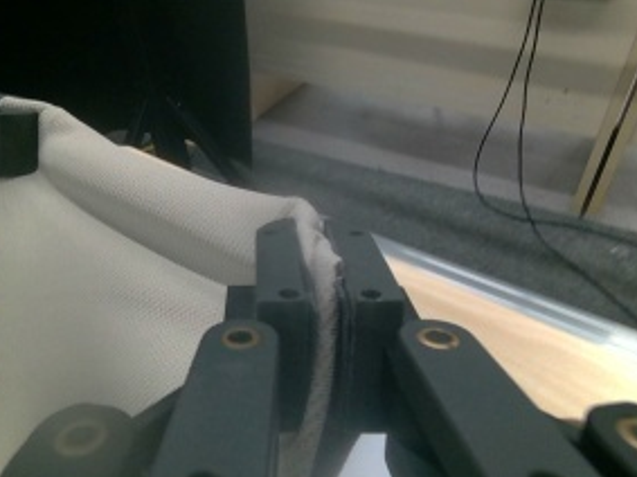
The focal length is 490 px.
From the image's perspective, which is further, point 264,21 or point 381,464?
point 264,21

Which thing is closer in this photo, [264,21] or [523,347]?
[523,347]

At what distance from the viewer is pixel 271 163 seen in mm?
1722

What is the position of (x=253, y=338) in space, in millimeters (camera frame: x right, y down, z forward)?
(-9, 14, 68)

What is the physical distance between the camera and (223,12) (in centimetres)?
114.4

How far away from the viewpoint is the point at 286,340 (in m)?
0.08

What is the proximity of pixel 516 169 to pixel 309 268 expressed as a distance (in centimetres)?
164.8

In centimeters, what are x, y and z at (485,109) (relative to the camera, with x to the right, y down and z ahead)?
(44.2, -34.8, 136.1)

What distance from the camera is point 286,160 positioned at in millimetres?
1725

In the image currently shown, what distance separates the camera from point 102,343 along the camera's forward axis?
5.34 inches

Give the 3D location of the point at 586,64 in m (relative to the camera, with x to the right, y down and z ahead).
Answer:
(0.616, -0.406, 1.197)

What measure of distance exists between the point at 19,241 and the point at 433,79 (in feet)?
4.46

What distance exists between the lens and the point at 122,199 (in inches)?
5.82

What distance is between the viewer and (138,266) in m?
0.14

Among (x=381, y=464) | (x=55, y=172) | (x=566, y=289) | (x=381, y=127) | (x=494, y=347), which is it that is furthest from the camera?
(x=381, y=127)

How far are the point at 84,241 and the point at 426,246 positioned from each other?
1.27 meters

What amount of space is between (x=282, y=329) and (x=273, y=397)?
0.059 ft

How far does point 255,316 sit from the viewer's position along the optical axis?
7.7 centimetres

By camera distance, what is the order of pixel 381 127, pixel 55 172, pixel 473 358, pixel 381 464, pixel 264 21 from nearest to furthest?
pixel 473 358 → pixel 55 172 → pixel 381 464 → pixel 264 21 → pixel 381 127

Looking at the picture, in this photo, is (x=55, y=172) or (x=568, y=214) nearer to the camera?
(x=55, y=172)

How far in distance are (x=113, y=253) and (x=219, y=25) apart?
3.818 feet

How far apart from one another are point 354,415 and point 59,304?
11.4 centimetres

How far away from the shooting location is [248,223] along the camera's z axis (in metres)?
0.12
